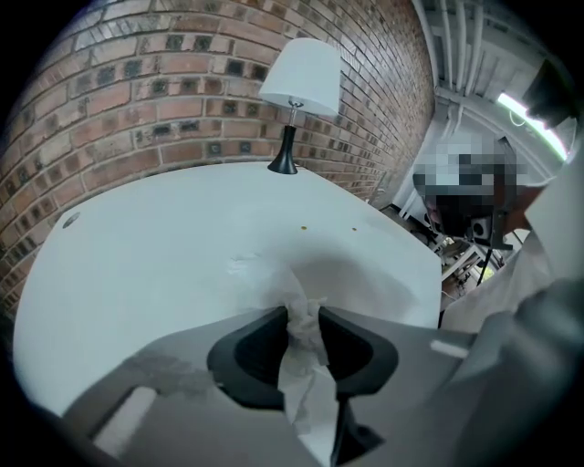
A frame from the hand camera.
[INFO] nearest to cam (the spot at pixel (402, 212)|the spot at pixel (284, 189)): the spot at pixel (284, 189)
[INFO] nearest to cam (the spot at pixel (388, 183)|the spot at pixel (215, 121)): the spot at pixel (215, 121)
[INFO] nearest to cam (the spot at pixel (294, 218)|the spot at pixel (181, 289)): the spot at pixel (181, 289)
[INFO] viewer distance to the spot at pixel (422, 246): 258 mm
